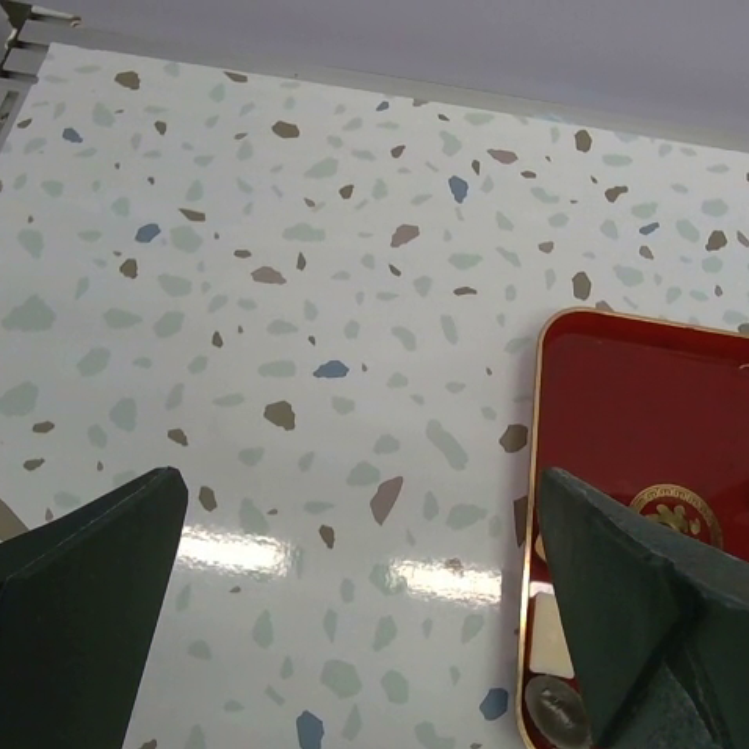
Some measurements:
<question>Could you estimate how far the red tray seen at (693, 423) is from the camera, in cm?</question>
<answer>35.4 cm</answer>
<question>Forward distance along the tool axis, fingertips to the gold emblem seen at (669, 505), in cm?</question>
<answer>9.0 cm</answer>
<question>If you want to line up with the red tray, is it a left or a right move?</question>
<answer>right</answer>
